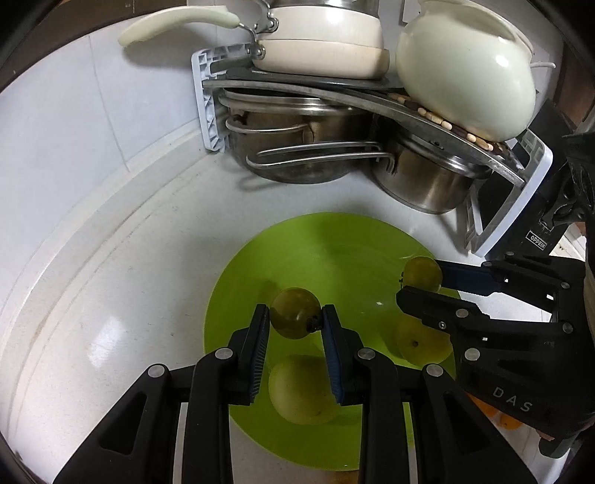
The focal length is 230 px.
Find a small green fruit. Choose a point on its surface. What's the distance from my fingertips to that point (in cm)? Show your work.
Where the fingertips would meet: at (294, 312), depth ~ 13.1 cm
Small green fruit: at (294, 313), depth ~ 11.1 cm
Ahead = object depth - fingertip depth = 11.1 - 13.1 = -2.0 cm
Right of the fingertips ~ 0.0 cm
Down from the fingertips ~ -0.5 cm
Total distance = sqrt(ahead**2 + right**2 + down**2) = sqrt((-2.0)**2 + 0.0**2 + (-0.5)**2) = 2.1 cm
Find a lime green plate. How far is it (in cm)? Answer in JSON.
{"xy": [327, 253], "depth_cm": 20.9}
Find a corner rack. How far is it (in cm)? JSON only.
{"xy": [372, 89], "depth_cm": 18.0}
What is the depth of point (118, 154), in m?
0.197
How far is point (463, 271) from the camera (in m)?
0.118
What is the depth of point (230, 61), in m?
0.219
